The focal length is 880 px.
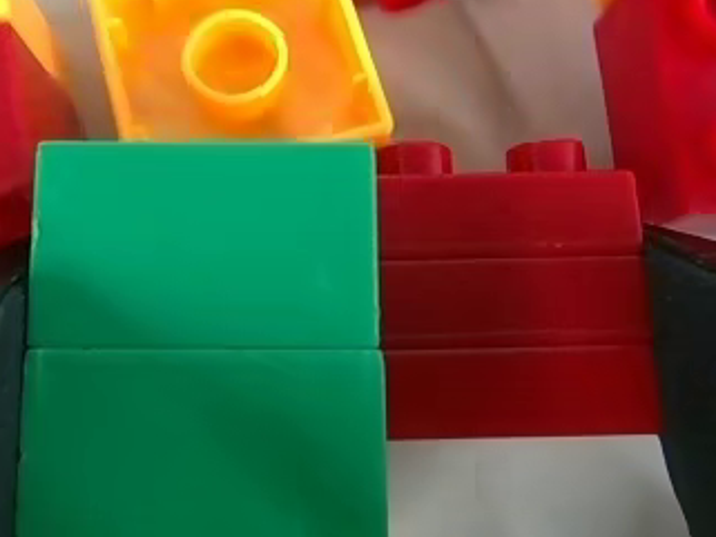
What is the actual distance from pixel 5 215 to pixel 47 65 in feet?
0.083

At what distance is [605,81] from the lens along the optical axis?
12.2 cm

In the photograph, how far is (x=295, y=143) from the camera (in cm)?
8.5

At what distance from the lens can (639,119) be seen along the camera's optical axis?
0.112 m

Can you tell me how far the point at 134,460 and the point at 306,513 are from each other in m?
0.016

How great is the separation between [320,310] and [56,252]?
0.084 ft

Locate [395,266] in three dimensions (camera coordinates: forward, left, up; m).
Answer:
(0.093, -0.004, 0.000)

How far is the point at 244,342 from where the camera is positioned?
3.22 inches

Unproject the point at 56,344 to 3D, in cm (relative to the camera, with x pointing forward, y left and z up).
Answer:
(8.1, 2.8, -0.7)

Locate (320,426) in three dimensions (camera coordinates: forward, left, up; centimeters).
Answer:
(8.1, 0.4, -1.4)

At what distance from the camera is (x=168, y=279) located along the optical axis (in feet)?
0.270

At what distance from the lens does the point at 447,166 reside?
0.329 ft

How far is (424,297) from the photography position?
0.093 m

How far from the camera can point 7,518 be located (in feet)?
0.249

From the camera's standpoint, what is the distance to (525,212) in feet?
0.310

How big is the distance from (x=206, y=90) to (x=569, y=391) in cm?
5.3

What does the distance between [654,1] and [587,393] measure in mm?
48
